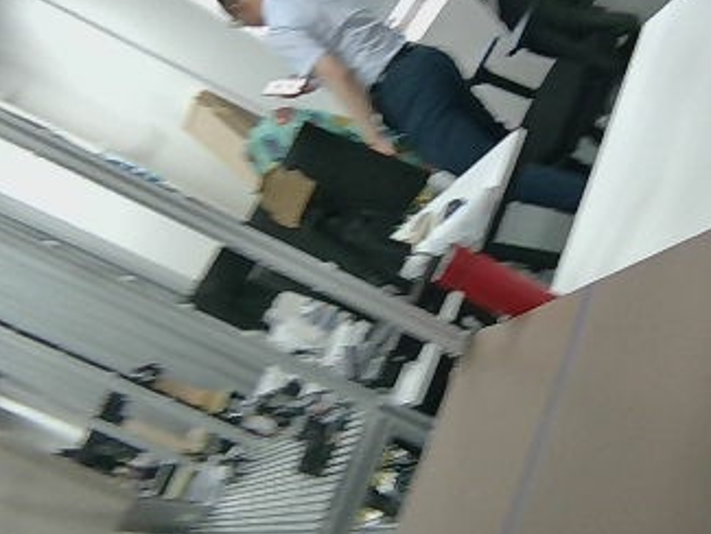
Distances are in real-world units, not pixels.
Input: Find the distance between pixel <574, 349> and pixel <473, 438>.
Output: 20.1 cm.
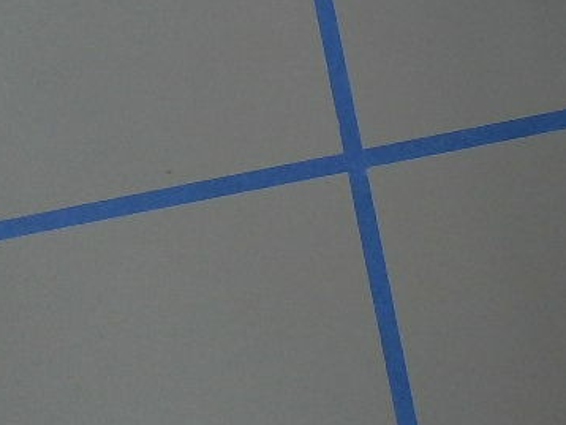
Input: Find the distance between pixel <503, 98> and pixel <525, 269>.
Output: 9.1 cm.
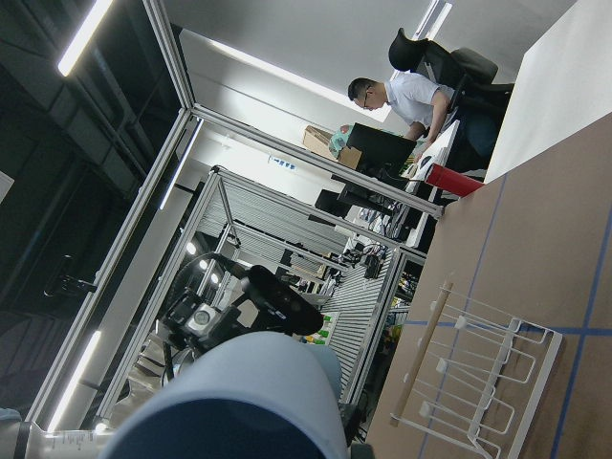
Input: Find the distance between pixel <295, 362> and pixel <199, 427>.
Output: 5.6 cm.
